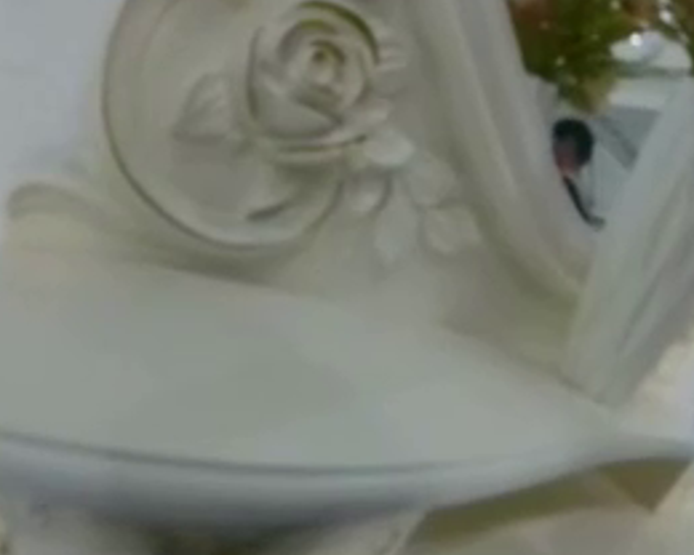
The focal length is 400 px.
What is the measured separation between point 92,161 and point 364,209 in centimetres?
12.8

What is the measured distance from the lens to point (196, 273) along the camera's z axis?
174 mm

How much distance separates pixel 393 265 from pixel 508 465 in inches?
5.02

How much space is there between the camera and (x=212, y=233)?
172 mm

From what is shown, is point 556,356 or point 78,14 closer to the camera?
point 78,14

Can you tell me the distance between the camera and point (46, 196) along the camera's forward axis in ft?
0.451

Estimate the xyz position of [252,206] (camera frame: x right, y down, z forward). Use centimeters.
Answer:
(-4.0, -3.2, 17.8)

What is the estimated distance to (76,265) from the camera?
0.469 ft

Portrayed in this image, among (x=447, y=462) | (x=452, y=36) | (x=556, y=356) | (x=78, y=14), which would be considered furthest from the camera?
(x=556, y=356)

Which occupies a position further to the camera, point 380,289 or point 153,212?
point 380,289

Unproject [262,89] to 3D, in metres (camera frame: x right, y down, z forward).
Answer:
(-0.029, -0.075, 0.155)

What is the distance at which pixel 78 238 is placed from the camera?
144mm

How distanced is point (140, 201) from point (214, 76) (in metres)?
0.058

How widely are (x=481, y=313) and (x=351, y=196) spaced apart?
0.127 metres

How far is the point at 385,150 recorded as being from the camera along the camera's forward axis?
0.677 feet

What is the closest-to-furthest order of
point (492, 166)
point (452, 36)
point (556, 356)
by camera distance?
point (452, 36)
point (492, 166)
point (556, 356)

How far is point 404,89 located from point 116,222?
0.149 m

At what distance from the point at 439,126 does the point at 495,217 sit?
0.062 m

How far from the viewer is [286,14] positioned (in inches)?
6.29

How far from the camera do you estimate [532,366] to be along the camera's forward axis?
0.271 metres

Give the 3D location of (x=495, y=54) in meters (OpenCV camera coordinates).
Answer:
(0.078, -0.113, 0.206)

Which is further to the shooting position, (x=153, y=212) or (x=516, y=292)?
(x=516, y=292)

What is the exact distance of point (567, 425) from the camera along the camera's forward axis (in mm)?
175
